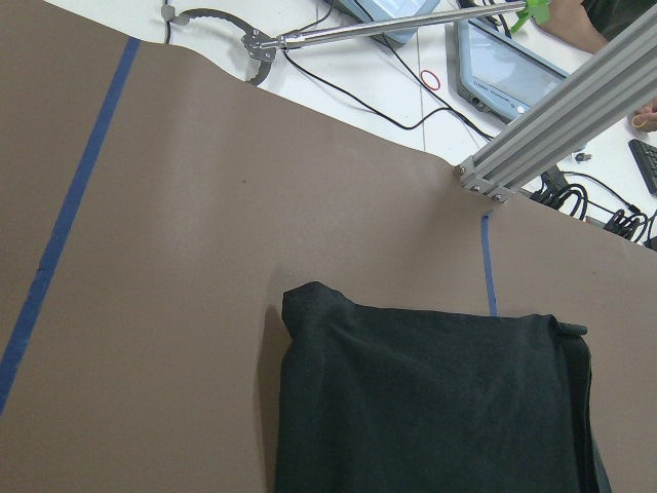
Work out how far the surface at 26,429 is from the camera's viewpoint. 10.8 inches
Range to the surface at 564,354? 20.3 inches
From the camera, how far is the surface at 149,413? 12.2 inches
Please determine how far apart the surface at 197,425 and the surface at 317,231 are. 7.7 inches
